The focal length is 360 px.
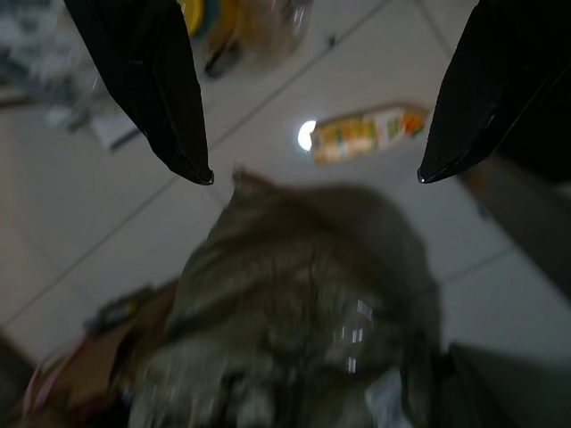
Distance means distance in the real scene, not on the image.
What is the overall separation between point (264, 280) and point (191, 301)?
12.0cm

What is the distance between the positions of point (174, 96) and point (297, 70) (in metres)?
0.710

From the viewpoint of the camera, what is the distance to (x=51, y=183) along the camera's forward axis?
89.8 cm

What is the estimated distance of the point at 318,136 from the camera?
0.701 metres

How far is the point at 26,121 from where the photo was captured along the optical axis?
851 millimetres

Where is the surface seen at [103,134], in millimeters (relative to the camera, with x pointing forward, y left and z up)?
(826, 423, 213)

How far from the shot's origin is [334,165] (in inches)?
31.19

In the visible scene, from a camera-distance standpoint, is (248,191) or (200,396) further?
(248,191)

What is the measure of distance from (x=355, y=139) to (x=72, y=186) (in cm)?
70.8

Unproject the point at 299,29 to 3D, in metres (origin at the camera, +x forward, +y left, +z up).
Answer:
(0.694, -0.029, 0.386)

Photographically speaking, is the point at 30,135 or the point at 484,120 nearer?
the point at 484,120

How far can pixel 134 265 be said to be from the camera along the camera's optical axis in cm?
95.5

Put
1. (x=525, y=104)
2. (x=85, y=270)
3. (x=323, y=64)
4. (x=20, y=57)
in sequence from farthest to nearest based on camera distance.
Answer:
(x=85, y=270)
(x=323, y=64)
(x=20, y=57)
(x=525, y=104)

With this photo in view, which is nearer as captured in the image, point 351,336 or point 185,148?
point 185,148

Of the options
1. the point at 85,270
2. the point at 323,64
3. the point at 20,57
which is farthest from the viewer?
the point at 85,270

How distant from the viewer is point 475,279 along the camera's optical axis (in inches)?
33.94

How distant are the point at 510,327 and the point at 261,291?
72.2 cm

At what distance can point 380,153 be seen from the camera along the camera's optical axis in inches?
30.36

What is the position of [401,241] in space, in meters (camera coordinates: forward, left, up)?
(0.854, -0.280, -0.039)

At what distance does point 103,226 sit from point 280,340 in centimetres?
66.0

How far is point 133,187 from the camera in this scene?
0.873 meters

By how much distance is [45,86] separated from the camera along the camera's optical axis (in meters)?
0.429

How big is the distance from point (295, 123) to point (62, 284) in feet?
2.656
